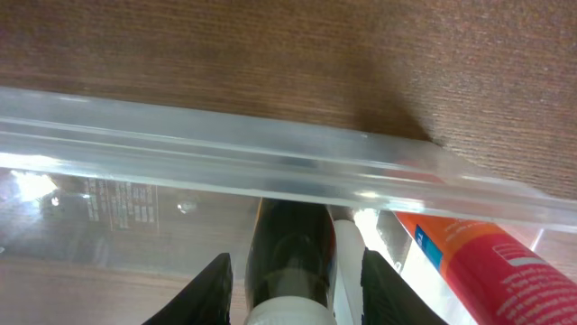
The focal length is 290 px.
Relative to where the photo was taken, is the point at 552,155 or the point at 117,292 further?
the point at 117,292

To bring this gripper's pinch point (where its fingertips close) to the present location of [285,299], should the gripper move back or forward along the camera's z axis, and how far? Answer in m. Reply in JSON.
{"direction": "back", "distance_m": 0.018}

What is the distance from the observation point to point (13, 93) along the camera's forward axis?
6.15 inches

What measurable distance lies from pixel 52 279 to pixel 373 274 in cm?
22.7

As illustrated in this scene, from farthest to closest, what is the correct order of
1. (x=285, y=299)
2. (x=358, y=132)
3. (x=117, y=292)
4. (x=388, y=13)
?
(x=117, y=292) > (x=358, y=132) > (x=388, y=13) > (x=285, y=299)

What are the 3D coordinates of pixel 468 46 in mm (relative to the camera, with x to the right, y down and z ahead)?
(94, -59, 149)

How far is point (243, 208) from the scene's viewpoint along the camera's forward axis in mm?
182

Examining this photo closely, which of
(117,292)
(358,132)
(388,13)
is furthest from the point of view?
(117,292)

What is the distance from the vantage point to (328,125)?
164 mm

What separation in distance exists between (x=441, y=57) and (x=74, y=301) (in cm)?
28.5

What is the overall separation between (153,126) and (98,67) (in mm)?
41

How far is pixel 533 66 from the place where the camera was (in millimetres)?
153

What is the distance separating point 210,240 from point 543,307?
16.4 cm

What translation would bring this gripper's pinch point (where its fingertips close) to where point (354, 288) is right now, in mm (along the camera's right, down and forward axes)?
(30, 21, 33)

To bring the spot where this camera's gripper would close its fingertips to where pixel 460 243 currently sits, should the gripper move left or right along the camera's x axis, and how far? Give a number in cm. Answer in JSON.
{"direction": "right", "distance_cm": 6.1}

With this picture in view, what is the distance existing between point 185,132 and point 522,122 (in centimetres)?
18.8

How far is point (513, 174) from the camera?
0.574ft

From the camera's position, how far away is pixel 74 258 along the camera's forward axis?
194 millimetres

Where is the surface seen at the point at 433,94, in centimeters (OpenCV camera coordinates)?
(8.0, -3.6, 15.8)

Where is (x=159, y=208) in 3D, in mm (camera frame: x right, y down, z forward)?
(-79, 29, 181)

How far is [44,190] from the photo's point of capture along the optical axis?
0.176 metres

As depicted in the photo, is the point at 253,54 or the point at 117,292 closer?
the point at 253,54

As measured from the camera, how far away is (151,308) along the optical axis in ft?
0.689

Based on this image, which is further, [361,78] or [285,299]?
[361,78]

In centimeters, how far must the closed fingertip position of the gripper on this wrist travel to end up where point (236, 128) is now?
8.8

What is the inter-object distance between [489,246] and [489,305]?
0.020m

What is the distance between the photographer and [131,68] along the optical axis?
0.500 ft
